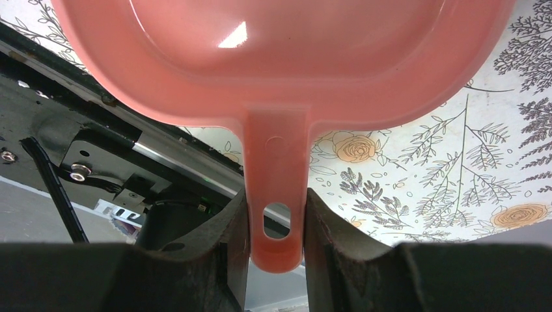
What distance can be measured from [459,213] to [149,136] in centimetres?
26.2

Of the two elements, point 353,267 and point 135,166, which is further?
point 135,166

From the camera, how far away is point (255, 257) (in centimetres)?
13.6

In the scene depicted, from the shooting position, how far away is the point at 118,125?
190 mm

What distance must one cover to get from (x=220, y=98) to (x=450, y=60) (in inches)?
3.41

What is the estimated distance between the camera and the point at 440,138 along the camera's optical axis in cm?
18.0

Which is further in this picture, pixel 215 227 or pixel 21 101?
pixel 21 101

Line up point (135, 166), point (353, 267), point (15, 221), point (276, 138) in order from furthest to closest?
point (15, 221) → point (135, 166) → point (276, 138) → point (353, 267)

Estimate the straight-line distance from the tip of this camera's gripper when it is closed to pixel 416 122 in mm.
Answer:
97

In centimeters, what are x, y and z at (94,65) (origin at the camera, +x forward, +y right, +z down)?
(9.5, -6.3, -3.2)

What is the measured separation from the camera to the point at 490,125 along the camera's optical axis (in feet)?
0.559

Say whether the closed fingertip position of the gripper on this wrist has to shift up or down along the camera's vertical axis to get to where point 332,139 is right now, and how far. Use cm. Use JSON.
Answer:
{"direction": "up", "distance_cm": 3.1}

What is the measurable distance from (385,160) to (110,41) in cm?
17.2

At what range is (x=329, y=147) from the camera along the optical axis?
0.629 ft

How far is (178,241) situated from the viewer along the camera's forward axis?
0.259ft

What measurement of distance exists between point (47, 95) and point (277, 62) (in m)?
0.146

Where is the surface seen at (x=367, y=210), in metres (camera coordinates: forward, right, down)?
(0.248, 0.078, 0.045)

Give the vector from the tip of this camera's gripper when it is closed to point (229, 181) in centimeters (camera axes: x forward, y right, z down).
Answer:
(6.9, -3.7, -0.1)

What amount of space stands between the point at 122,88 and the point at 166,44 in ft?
0.100

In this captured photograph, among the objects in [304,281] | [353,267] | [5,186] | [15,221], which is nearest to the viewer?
[353,267]

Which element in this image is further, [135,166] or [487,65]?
[135,166]

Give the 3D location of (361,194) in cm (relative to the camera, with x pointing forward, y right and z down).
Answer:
(23.0, 6.8, 2.8)

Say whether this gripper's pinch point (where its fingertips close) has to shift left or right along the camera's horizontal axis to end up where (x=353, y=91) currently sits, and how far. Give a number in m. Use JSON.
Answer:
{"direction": "right", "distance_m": 0.032}

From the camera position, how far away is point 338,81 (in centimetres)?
12.2

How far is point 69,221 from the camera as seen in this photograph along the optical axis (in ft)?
0.571

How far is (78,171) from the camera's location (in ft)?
0.696

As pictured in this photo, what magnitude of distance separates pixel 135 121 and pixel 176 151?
3.4 cm
